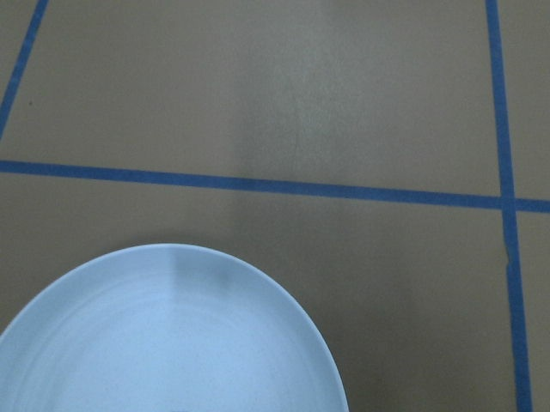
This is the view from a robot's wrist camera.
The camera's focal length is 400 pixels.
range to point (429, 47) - 33.1 centimetres
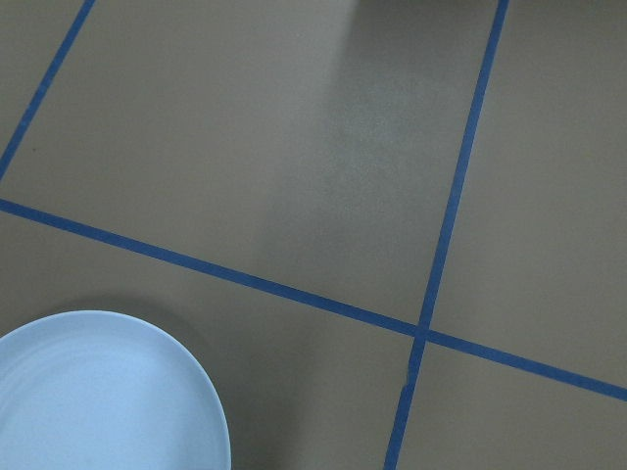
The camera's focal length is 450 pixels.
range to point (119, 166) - 41.2 centimetres
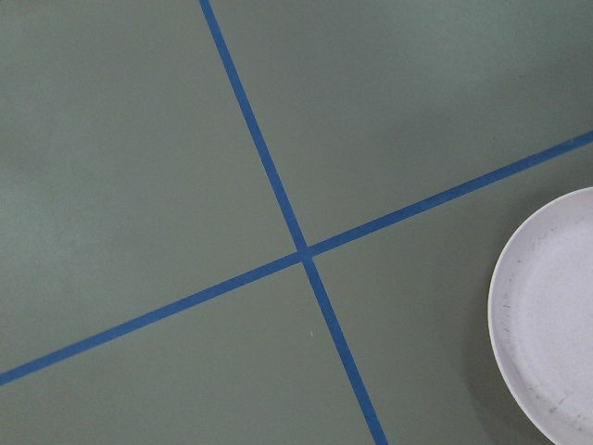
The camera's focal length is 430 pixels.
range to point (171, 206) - 41.8 centimetres
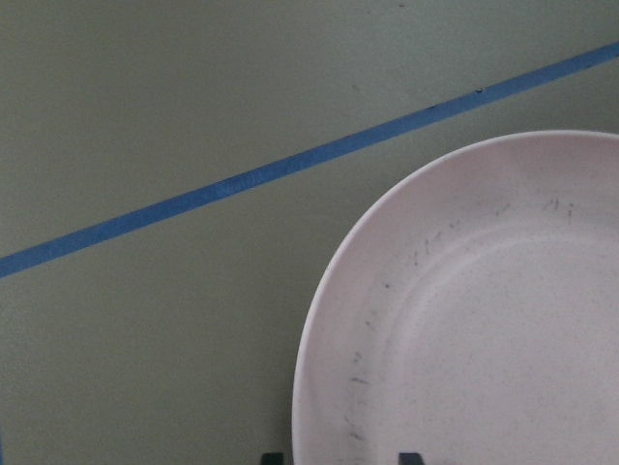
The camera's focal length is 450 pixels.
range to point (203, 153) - 22.7 centimetres
